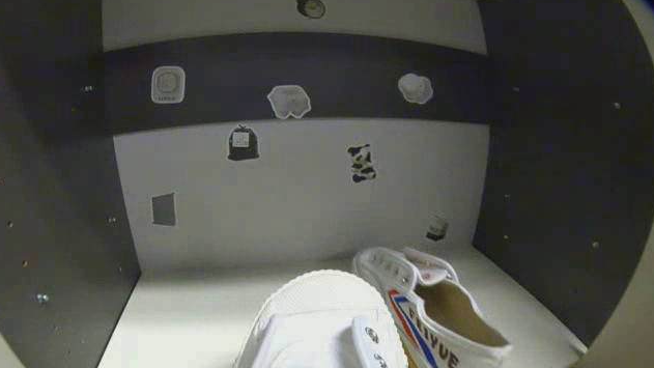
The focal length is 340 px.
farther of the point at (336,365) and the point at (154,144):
the point at (154,144)
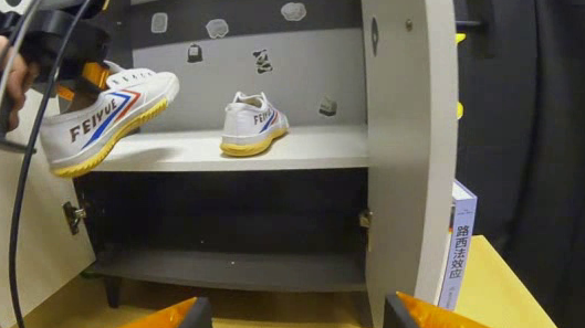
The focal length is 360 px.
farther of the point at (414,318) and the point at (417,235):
the point at (417,235)
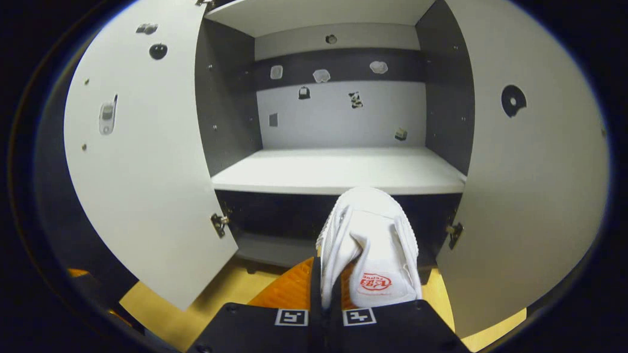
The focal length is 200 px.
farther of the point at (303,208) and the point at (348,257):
the point at (303,208)
